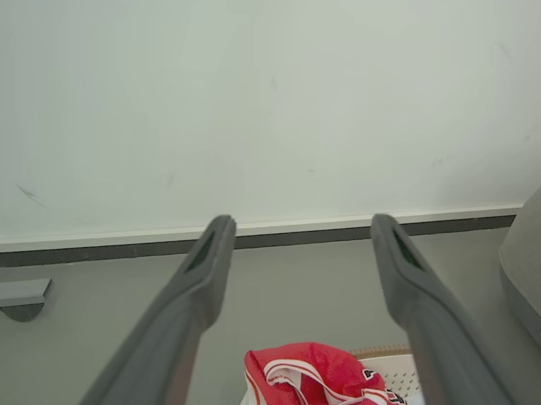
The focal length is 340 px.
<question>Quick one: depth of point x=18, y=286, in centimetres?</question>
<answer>About 61.8 cm from the camera.</answer>
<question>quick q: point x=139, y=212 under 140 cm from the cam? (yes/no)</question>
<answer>yes</answer>
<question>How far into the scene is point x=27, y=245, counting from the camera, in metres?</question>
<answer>That's 0.726 m.</answer>
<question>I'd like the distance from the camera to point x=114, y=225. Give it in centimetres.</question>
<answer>I'd say 73.3 cm.</answer>
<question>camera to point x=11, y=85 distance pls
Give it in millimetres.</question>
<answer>Around 557 mm.</answer>
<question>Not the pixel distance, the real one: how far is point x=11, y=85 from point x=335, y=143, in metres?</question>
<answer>They're about 0.561 m apart.</answer>
